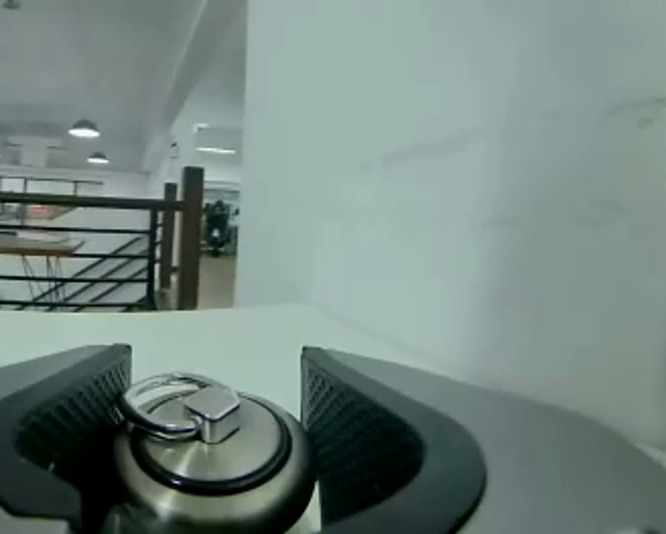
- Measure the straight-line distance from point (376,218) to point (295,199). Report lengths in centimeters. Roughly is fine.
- Estimated: 26 centimeters.
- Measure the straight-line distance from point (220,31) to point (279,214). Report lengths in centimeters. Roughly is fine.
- Estimated: 160 centimeters.
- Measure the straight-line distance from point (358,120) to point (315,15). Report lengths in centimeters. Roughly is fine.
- Estimated: 32 centimeters.
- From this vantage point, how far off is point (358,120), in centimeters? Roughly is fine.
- About 53 centimeters from the camera.
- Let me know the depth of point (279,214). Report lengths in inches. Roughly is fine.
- Close to 31 inches.
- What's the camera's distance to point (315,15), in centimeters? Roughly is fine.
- Around 57 centimeters.
